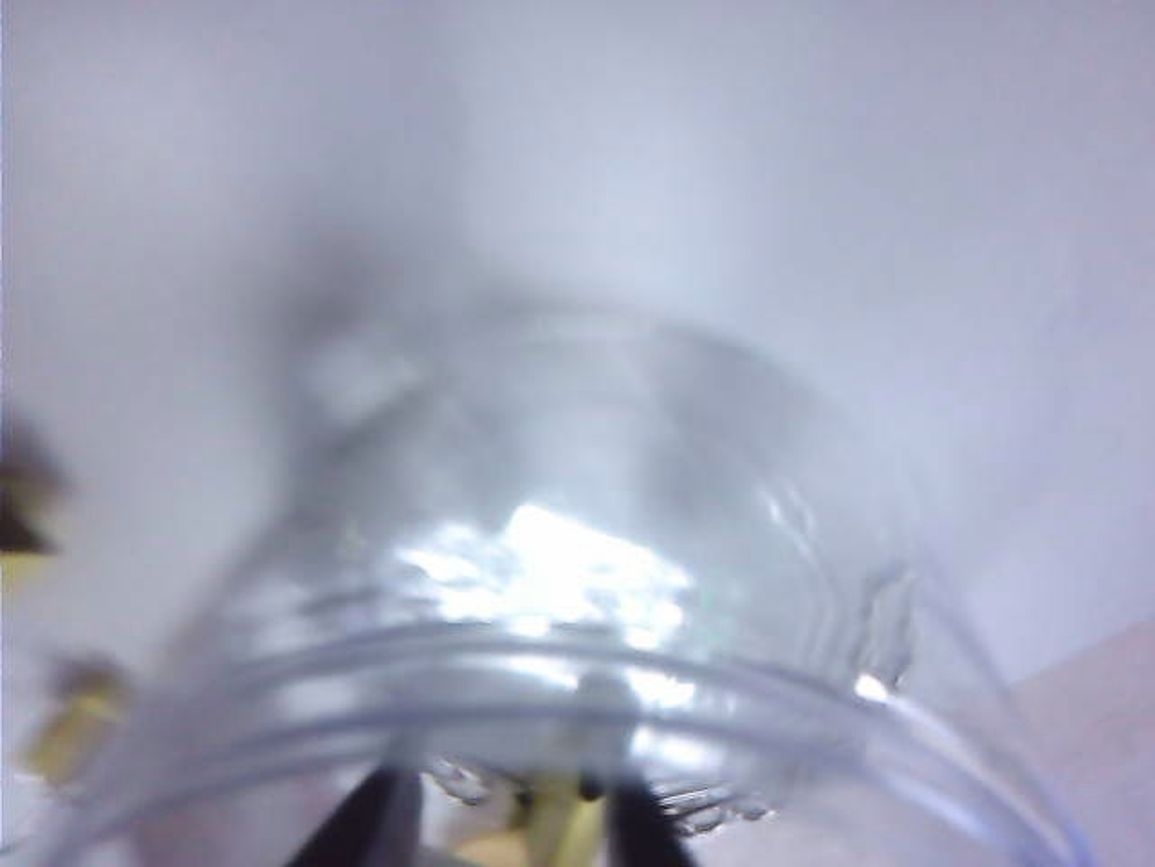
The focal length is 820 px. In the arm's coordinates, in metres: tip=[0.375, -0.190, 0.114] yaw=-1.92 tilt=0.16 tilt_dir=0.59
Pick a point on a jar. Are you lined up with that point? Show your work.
Jar: pixel (596, 596)
Going straight down, the gripper lands at: (558, 607)
Error right in the image ≈ 0.006 m
Error up in the image ≈ 0.002 m
Image right, in the arm's axes = (cos(yaw), sin(yaw)) = (cos(-1.92), sin(-1.92)) = (-0.342, -0.940)
Image up, in the arm's axes = (-sin(yaw), cos(yaw)) = (0.940, -0.342)
Move = error right × image right + error up × image up = 0.006 × (-0.342, -0.940) + 0.002 × (0.940, -0.342) = (0.000, -0.006) m
Goal = tip + move = (0.375, -0.190) + (0.000, -0.006) = (0.375, -0.196) m
Distance to move = √(0.000² + (-0.006)²) = 0.006 m
Lined up (within 0.02 m)? 0.006 < 0.02, so yes
